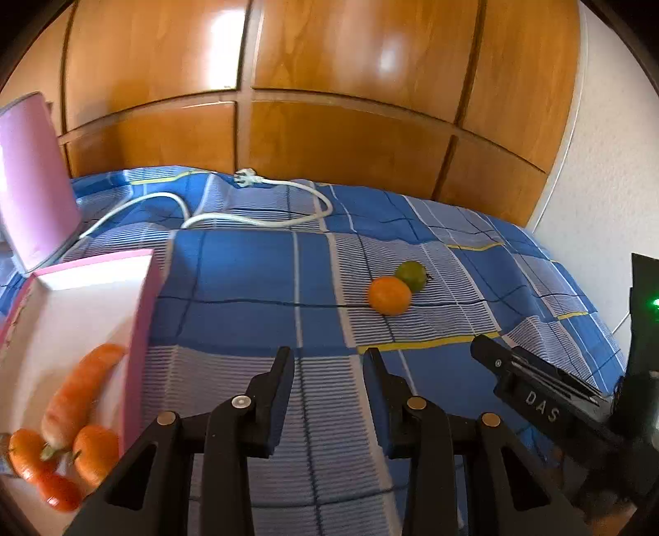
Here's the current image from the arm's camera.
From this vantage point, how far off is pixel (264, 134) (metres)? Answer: approx. 0.35 metres
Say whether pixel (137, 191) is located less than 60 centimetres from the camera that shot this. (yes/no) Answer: yes
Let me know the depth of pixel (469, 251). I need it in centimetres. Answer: approx. 34 centimetres
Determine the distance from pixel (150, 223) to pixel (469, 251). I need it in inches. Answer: approx. 17 inches
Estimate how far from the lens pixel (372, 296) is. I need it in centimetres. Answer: approx. 22 centimetres
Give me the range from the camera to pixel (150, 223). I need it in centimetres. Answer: approx. 24 centimetres
